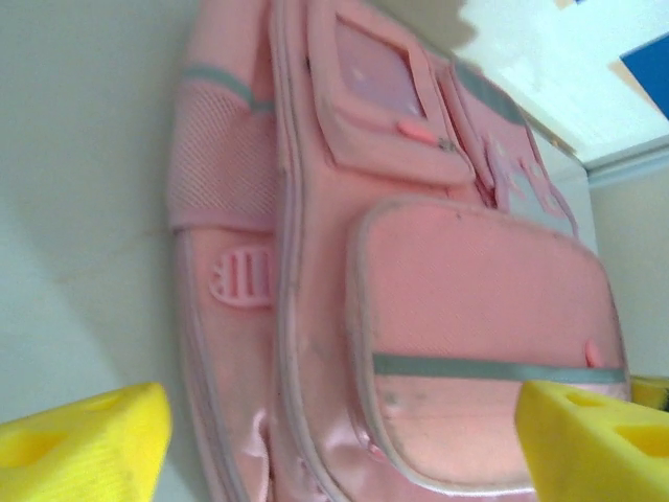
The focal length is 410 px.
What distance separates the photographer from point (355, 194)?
0.23 meters

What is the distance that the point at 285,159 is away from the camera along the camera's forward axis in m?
0.23

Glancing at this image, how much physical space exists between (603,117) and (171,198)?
705 millimetres

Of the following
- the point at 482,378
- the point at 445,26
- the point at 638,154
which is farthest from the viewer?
the point at 638,154

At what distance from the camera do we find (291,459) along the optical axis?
19.8cm

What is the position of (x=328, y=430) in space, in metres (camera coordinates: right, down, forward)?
(-0.003, 0.083, 0.188)

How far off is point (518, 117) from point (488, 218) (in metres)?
0.19

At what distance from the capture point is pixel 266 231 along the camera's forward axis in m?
0.23

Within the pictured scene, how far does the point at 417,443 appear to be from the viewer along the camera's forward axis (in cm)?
18.0

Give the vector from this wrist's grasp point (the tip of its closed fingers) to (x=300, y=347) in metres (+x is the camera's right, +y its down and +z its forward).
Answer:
(-0.018, 0.010, 0.098)

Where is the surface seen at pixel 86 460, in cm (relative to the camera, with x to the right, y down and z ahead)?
(-4.1, 3.4, 6.6)

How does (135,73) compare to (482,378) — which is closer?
(482,378)

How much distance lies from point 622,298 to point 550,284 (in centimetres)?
59.5

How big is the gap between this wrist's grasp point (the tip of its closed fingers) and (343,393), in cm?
10.1

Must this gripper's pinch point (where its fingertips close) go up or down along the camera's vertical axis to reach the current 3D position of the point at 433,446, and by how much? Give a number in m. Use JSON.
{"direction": "down", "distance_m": 0.053}

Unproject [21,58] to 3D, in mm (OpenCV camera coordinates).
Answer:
(-169, -104, 220)

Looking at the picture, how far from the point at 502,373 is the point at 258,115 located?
19.6 cm

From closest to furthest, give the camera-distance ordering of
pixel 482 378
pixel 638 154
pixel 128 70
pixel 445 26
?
pixel 482 378 → pixel 128 70 → pixel 445 26 → pixel 638 154

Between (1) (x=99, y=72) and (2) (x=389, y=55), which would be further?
(2) (x=389, y=55)

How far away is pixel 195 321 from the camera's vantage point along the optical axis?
0.21 metres

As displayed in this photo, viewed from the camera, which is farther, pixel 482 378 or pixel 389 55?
pixel 389 55

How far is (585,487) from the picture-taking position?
0.07m

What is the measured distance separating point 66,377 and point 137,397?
0.16 metres

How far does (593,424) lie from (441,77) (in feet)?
1.01

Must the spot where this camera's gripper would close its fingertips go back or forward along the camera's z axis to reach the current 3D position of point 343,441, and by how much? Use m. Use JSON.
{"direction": "forward", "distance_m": 0.098}

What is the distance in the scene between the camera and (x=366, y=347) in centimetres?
18.4

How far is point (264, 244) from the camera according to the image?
8.95 inches
